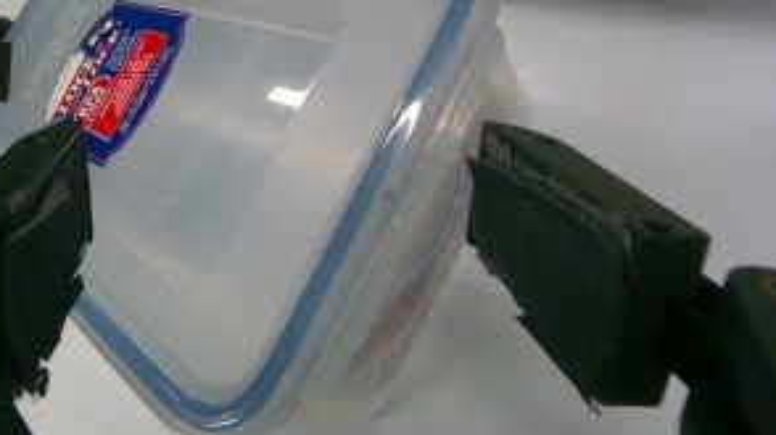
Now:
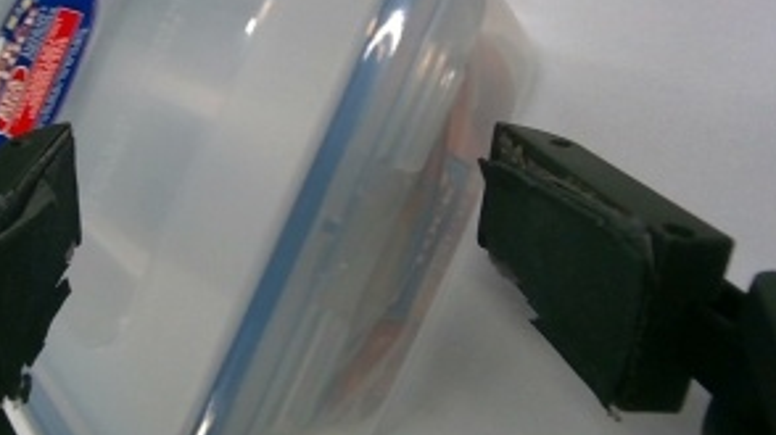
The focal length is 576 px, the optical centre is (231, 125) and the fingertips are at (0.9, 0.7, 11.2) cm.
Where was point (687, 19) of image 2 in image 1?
[642, 83]
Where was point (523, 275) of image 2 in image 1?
[509, 272]
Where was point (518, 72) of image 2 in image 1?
[512, 114]
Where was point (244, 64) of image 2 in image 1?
[312, 88]
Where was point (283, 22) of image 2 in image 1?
[351, 52]
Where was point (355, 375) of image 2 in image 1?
[379, 343]
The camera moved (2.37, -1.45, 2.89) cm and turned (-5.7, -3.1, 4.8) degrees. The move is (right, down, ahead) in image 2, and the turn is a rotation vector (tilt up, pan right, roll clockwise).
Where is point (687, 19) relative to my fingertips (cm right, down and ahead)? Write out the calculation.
Same point in image 1: (642, 83)
Lens distortion: small
Without the rotation = (642, 83) rotated by (5.7, 3.1, -4.8) degrees = (690, -16)
Parallax in y = -16 - 19 = -35 px
Pixels from centre = -16 - 125 = -141 px
Depth = (focal length × move down - pixels from centre × move ahead) / parallax = (576 × (-1.45) - (-141) × 2.89) / (-35) = (-835.2 - (-407.49)) / (-35) = -427.71 / (-35) = 12.2 cm
Right of the camera ≈ 9.8 cm
Down from the camera ≈ -2.3 cm
From the fingertips = (right, down, depth) - fingertips = (9.8, -2.3, 12.2) - (0.9, 0.7, 11.2) = (8.9, -3.0, 1.0) cm
Between the fingers? no
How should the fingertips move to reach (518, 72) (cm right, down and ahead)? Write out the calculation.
Same point in image 1: (512, 114)
Lens distortion: small
Without the rotation = (512, 114) rotated by (5.7, 3.1, -4.8) degrees = (550, 29)
Parallax in y = 29 - 72 = -43 px
Pixels from centre = 29 - 125 = -96 px
Depth = (focal length × move down - pixels from centre × move ahead) / parallax = (576 × (-1.45) - (-96) × 2.89) / (-43) = (-835.2 - (-277.44)) / (-43) = -557.76 / (-43) = 13.0 cm
Right of the camera = (x - centre x) × depth / focal length = (518 - 231) × 13.0 / 576 = 6.5 cm
Down from the camera = (y - centre y) × depth / focal length = (72 - 125) × 13.0 / 576 = -1.2 cm
From the fingertips = (right, down, depth) - fingertips = (6.5, -1.2, 13.0) - (0.9, 0.7, 11.2) = (5.6, -1.9, 1.8) cm
Between the fingers? no
